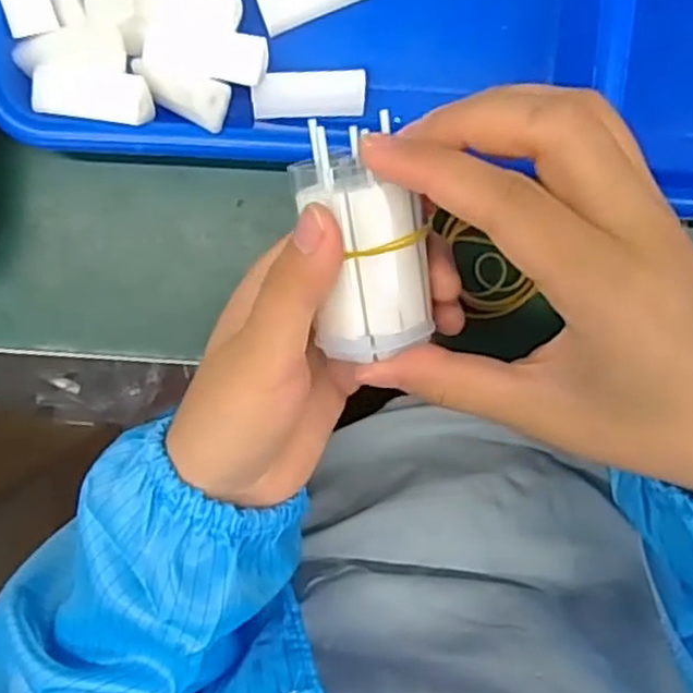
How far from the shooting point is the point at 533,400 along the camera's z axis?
0.756ft

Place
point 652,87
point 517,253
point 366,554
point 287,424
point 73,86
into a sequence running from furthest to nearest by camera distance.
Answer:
point 366,554
point 652,87
point 73,86
point 287,424
point 517,253

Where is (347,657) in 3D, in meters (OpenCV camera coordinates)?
(-0.001, 0.127, 0.311)

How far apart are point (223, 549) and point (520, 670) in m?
0.126

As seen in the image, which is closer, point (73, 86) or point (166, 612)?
point (166, 612)

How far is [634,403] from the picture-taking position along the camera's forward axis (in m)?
0.222

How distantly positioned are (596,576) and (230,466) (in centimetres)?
24.0

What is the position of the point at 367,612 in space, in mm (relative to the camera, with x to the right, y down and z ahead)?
(8, 118, 340)

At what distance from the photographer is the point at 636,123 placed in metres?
0.316

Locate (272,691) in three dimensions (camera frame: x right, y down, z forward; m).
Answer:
(-0.027, 0.121, 0.265)

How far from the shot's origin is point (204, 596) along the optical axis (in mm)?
253

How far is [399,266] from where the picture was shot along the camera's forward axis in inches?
9.26

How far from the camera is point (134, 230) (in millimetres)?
318

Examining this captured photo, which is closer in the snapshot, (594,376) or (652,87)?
(594,376)

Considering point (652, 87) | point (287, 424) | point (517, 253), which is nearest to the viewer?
point (517, 253)

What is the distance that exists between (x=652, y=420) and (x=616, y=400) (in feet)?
0.044

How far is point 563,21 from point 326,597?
26.8cm

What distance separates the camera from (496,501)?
399mm

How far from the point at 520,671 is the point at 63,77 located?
0.287 metres

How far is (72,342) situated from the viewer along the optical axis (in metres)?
0.328

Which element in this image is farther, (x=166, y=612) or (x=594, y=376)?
(x=166, y=612)

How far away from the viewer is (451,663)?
0.303 meters

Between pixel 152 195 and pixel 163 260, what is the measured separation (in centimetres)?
2.8
